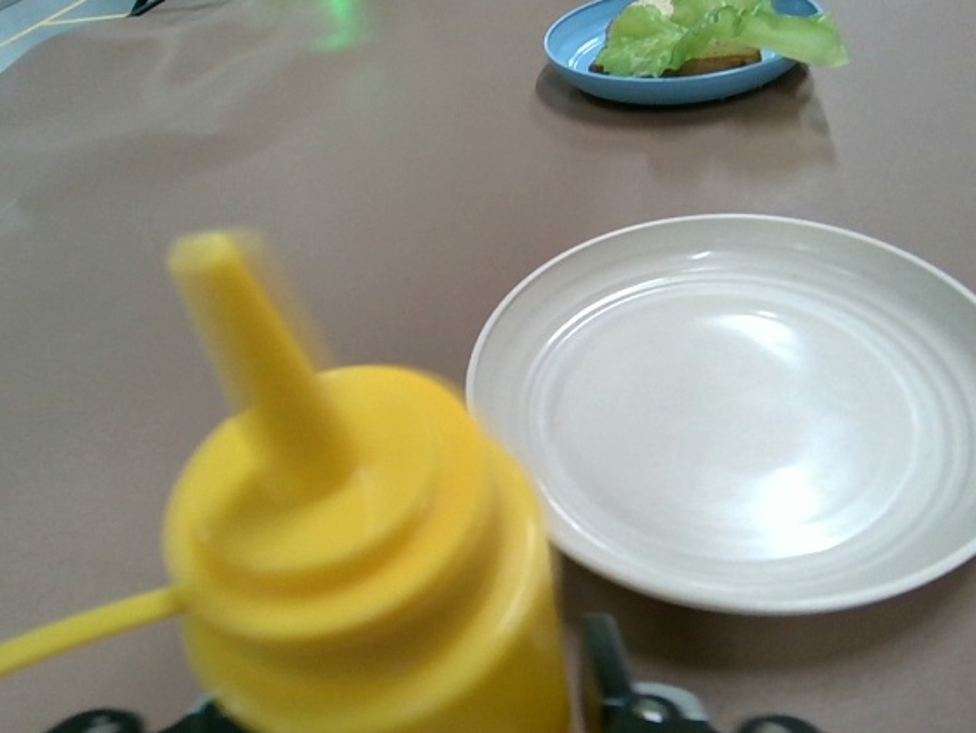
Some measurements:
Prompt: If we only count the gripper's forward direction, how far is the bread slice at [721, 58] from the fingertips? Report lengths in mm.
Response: About 308 millimetres along the axis.

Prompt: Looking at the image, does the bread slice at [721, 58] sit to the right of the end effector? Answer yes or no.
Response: Yes

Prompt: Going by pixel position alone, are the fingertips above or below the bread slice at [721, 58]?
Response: The fingertips appear below the bread slice at [721, 58] in the picture.

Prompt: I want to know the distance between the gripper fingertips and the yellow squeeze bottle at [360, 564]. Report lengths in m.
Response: Roughly 0.109 metres.

